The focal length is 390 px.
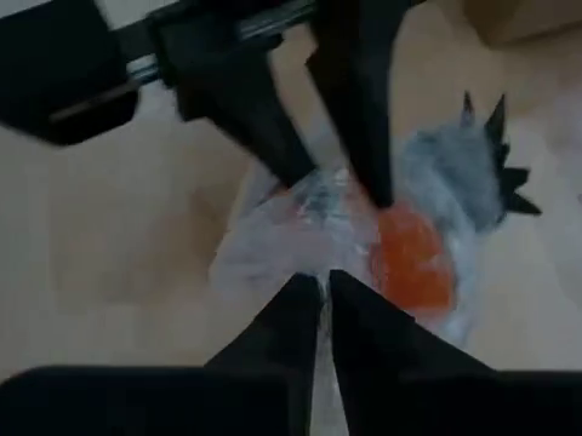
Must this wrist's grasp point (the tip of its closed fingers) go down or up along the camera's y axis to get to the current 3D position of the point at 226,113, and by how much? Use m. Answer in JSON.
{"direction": "up", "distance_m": 0.053}

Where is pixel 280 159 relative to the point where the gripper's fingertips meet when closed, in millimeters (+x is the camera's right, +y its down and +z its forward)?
(-12, -39, 28)

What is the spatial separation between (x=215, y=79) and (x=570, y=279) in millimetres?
316

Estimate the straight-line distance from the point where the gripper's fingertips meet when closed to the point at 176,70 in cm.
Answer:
7.7

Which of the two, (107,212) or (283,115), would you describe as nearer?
(283,115)

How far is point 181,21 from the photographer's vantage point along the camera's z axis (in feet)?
0.392

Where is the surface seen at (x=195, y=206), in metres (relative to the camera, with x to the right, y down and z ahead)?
(-0.065, -0.008, 0.266)

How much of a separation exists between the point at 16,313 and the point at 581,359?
375 millimetres

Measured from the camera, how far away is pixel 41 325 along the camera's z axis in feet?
0.728

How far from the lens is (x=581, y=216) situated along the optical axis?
0.330 m

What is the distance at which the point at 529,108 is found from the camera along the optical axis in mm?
362

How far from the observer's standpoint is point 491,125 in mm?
216

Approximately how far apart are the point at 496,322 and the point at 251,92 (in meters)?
0.248

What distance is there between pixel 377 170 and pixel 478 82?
0.273m

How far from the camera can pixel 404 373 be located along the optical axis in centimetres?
5.6

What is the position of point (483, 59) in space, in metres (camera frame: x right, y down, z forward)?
(0.181, -0.149, 0.372)

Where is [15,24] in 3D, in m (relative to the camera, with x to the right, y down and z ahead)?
(-0.075, -0.052, 0.104)

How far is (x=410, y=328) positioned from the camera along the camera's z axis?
0.229 feet

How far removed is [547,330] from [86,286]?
316 mm

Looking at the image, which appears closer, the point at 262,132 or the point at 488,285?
the point at 262,132

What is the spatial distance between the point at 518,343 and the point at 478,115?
191 millimetres

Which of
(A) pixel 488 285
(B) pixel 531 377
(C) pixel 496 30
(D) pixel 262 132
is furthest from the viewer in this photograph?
(C) pixel 496 30

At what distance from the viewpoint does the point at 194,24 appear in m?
0.121

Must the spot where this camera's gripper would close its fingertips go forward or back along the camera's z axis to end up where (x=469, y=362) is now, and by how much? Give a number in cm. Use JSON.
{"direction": "back", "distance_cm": 5.0}

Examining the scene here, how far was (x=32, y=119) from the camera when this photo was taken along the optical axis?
0.108 m

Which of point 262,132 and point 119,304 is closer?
point 262,132

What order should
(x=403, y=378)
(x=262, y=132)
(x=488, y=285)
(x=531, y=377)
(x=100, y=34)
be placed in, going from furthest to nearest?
(x=488, y=285) > (x=262, y=132) > (x=100, y=34) > (x=403, y=378) > (x=531, y=377)
